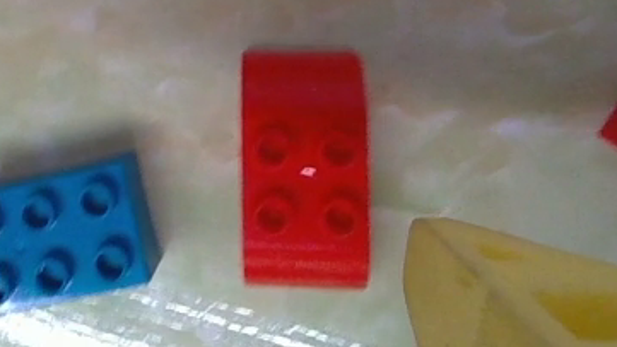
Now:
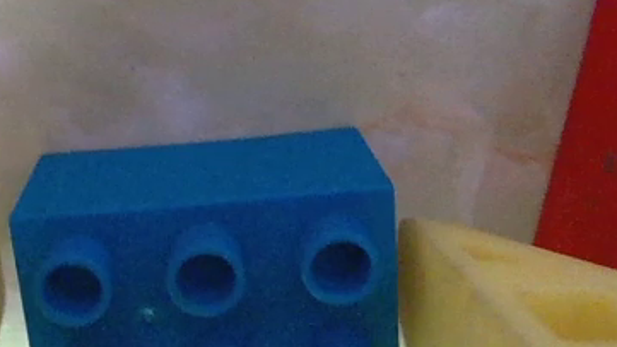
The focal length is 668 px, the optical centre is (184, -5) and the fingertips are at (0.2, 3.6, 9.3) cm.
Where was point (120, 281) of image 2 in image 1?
[0, 223]
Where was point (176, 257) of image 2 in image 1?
[21, 207]
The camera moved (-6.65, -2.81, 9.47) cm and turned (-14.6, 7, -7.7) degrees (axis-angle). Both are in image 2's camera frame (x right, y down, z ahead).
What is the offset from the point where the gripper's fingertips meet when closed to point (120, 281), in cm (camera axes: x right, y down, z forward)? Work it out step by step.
In image 1: (0, 223)
Lens distortion: small
Without the rotation = (0, 223) rotated by (14.6, -7, 7.7) degrees = (-98, 19)
Parallax in y = 19 - 281 = -262 px
Pixels from centre = 19 - (-5) = 24 px
Depth = (focal length * move down - pixels from centre * move ahead) / parallax = (668 * (-2.81) - 24 * 9.47) / (-262) = (-1877.08 - 227.28) / (-262) = -2104.36 / (-262) = 8.0 cm
Right of the camera = (x - centre x) * depth / focal length = (120 - 184) * 8.0 / 668 = -0.8 cm
Down from the camera = (y - centre y) * depth / focal length = (281 - (-5)) * 8.0 / 668 = 3.4 cm
Offset = (right, down, depth) - fingertips = (-0.8, 3.4, 8.0) - (0.2, 3.6, 9.3) = (-1.0, -0.2, -1.3) cm
Between the fingers? yes
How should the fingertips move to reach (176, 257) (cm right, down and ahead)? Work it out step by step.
In image 1: (21, 207)
Lens distortion: small
Without the rotation = (21, 207) rotated by (14.6, -7, 7.7) degrees = (-76, 6)
Parallax in x = -76 - 176 = -252 px
Pixels from centre = -76 - 184 = -260 px
Depth = (focal length * move right - pixels from centre * move ahead) / parallax = (668 * (-6.65) - (-260) * 9.47) / (-252) = (-4442.2 - (-2462.2)) / (-252) = -1980 / (-252) = 7.9 cm
Right of the camera = (x - centre x) * depth / focal length = (176 - 184) * 7.9 / 668 = -0.1 cm
Down from the camera = (y - centre y) * depth / focal length = (257 - (-5)) * 7.9 / 668 = 3.1 cm
Offset = (right, down, depth) - fingertips = (-0.1, 3.1, 7.9) - (0.2, 3.6, 9.3) = (-0.3, -0.5, -1.4) cm
Between the fingers? maybe
